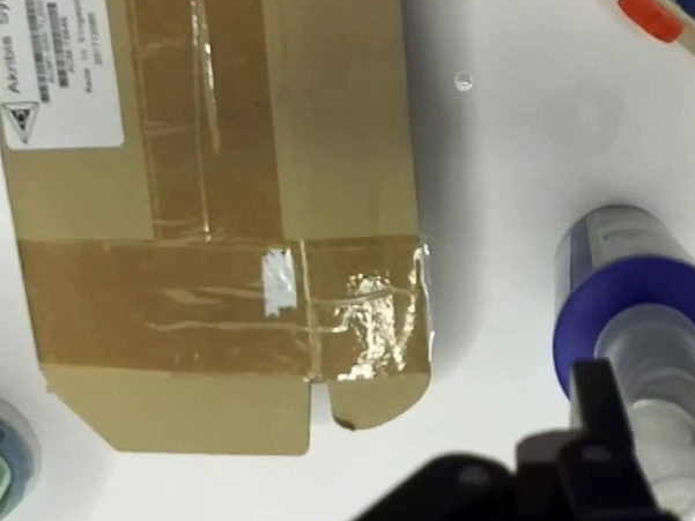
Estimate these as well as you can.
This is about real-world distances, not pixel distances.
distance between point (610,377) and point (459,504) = 0.05 meters
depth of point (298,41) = 0.30 meters
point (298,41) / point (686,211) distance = 0.17 meters
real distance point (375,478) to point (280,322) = 0.11 meters
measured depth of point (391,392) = 0.32 meters
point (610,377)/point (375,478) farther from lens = point (375,478)
